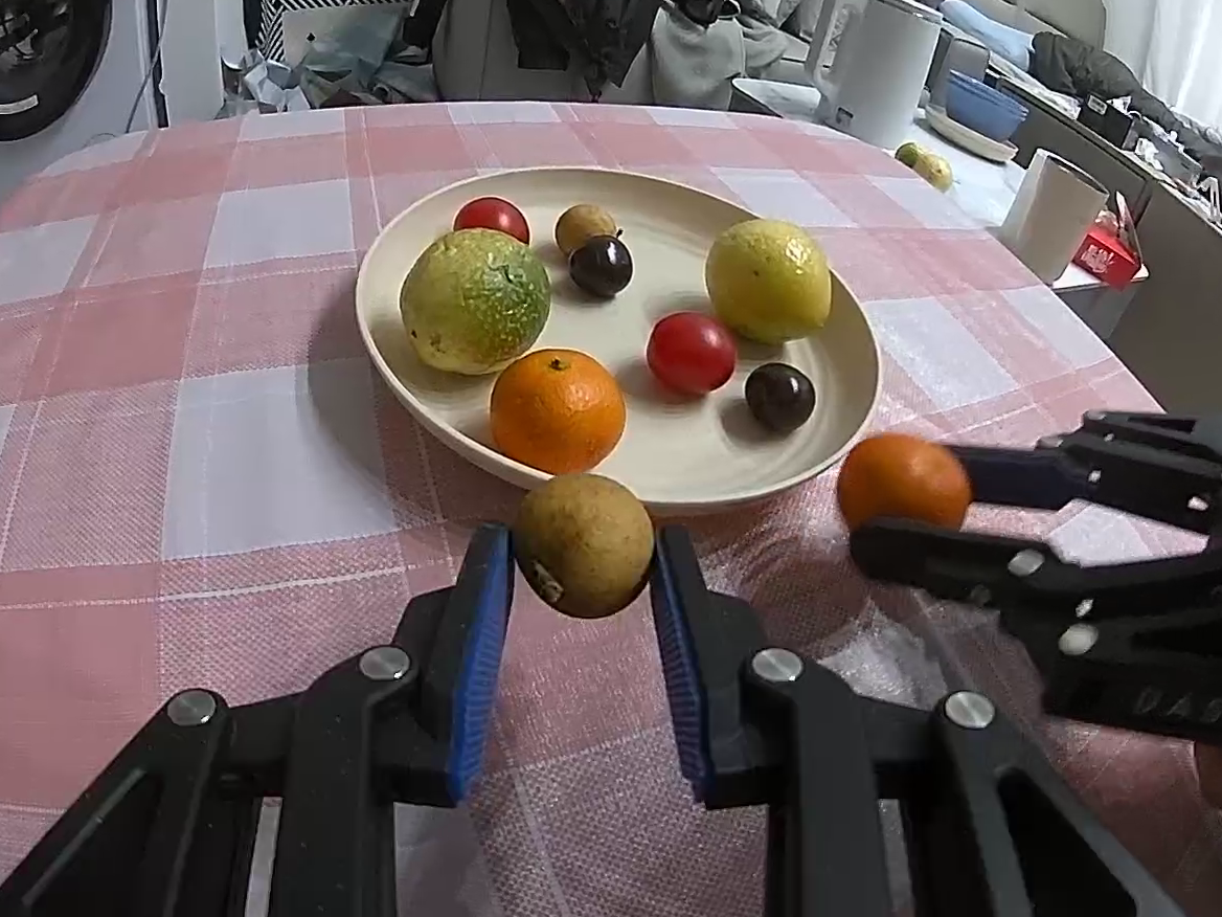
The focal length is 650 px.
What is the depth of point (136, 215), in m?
0.274
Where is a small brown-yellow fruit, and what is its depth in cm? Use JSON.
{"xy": [584, 538], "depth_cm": 11.0}
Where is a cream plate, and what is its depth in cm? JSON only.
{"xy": [688, 452], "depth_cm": 20.9}
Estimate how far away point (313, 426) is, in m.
0.197
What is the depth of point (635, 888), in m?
0.110
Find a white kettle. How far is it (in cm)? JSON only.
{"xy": [880, 37], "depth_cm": 71.4}
